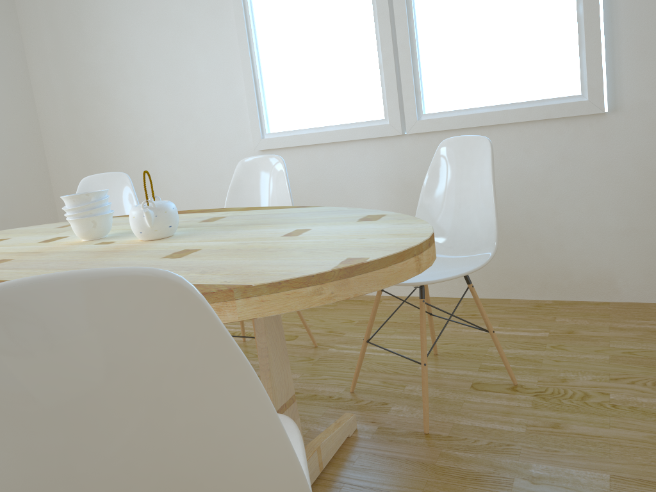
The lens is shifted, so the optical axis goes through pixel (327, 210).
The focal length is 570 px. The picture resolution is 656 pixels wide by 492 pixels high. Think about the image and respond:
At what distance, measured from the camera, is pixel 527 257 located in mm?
2846

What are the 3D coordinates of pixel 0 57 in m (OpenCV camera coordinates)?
(-2.29, -1.07, 3.96)

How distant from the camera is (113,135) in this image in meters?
3.91

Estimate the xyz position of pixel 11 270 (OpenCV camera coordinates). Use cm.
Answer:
(-85, 16, 153)

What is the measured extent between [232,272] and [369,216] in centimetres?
57

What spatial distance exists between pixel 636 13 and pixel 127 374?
8.58 ft

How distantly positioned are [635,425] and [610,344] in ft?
1.98

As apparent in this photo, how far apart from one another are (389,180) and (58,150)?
2.58 meters

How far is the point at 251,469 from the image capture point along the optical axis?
686mm

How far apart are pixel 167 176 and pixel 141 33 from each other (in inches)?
36.5

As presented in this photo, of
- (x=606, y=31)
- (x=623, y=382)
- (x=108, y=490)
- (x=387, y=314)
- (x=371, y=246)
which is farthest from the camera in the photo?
(x=387, y=314)

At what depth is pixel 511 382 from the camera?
81.2 inches

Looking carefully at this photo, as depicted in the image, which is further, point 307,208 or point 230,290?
point 307,208

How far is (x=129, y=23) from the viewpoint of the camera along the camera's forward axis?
3661mm

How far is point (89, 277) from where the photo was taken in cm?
56

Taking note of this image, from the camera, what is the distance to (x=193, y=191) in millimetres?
3697

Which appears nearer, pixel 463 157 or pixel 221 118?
pixel 463 157

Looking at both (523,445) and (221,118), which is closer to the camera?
(523,445)

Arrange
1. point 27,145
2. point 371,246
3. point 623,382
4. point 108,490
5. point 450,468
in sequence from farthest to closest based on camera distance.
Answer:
1. point 27,145
2. point 623,382
3. point 450,468
4. point 371,246
5. point 108,490

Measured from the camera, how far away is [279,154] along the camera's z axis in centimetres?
336

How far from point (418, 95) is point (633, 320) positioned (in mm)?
1440

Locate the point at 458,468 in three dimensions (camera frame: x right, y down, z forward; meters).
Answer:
(0.37, 0.74, 1.61)

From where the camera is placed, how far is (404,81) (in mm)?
2896
